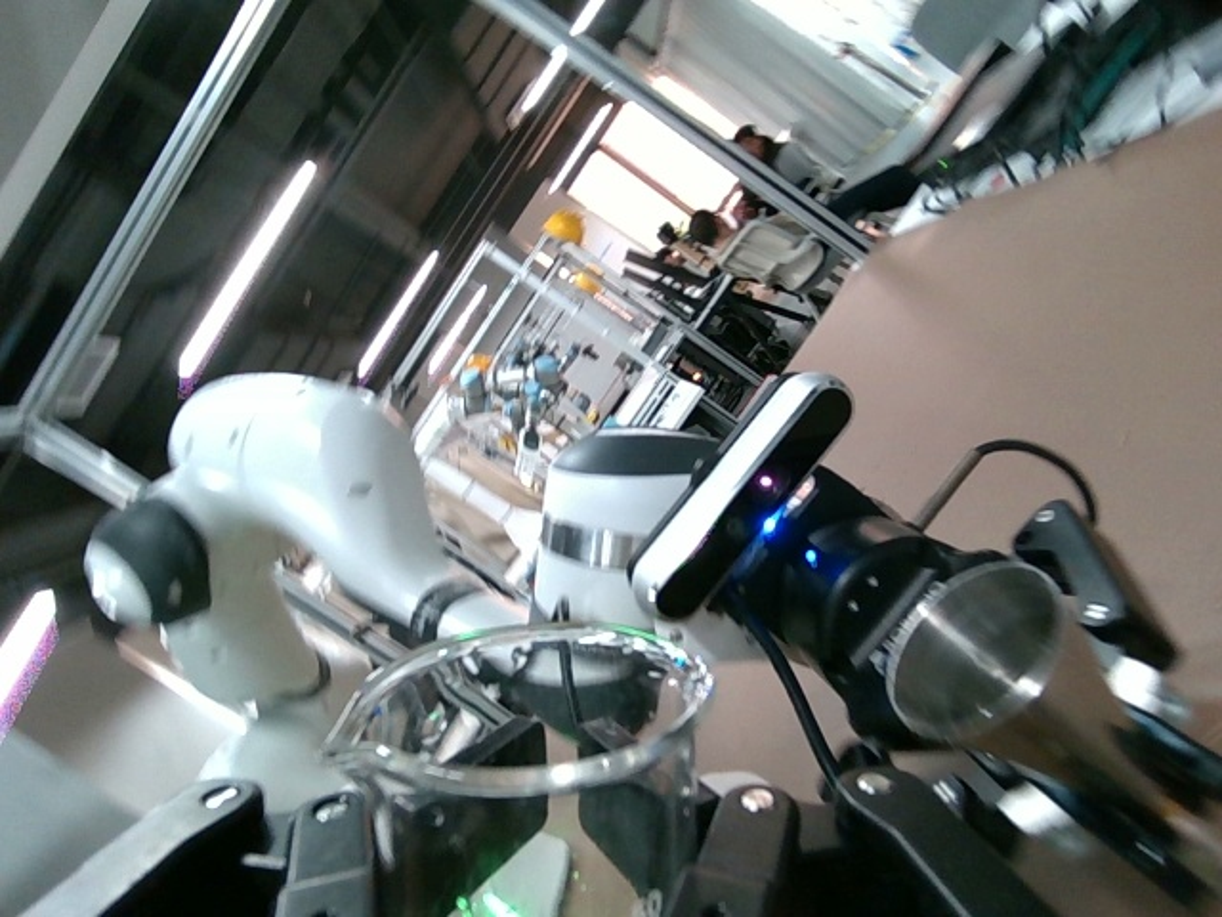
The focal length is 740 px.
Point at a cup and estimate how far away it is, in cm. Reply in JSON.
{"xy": [579, 826], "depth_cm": 9.4}
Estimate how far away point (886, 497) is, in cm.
71.2
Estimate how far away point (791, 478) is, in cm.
24.0
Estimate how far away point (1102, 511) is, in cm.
44.5
